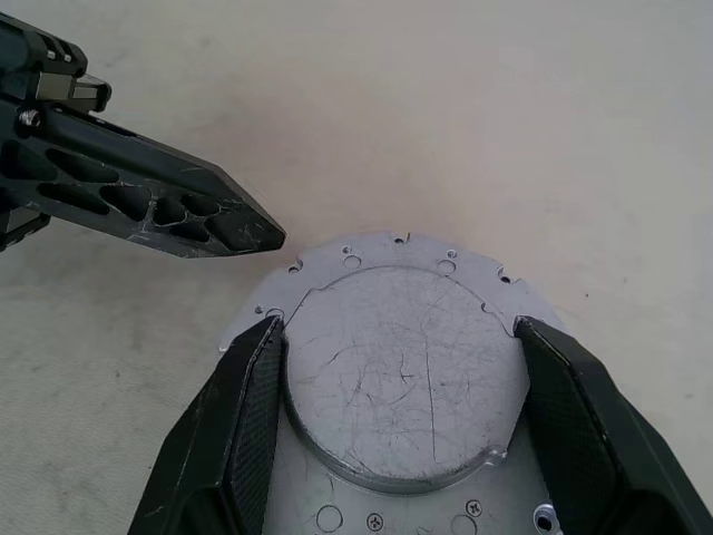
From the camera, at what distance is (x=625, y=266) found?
0.164m

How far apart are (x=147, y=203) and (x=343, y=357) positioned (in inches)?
2.65

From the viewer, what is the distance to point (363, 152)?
0.197 metres

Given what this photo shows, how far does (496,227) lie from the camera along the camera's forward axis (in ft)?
0.564

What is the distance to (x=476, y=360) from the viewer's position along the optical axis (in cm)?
9.6

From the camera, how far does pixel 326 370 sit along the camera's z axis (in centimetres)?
9.5

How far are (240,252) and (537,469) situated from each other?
94 millimetres

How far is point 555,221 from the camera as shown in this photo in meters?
0.177

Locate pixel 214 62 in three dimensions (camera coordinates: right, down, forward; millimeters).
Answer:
(-73, -107, 234)

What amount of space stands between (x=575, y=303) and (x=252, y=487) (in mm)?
124

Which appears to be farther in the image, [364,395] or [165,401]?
[165,401]

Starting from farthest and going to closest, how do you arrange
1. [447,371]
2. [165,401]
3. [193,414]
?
[165,401] > [447,371] > [193,414]

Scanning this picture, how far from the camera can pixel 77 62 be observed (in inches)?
4.83

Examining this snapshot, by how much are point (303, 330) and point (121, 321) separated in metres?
0.074

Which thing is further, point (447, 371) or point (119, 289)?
point (119, 289)

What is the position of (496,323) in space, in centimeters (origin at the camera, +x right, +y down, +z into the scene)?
(3.4, 1.4, 10.3)

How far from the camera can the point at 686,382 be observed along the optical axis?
0.439 feet

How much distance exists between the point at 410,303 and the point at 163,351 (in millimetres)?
80

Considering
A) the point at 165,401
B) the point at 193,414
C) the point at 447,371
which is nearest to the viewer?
the point at 193,414

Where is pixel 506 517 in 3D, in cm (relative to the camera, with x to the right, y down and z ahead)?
(2.9, 4.7, 8.1)

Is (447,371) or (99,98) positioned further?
(99,98)

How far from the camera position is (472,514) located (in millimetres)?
81

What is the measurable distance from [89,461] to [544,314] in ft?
0.412
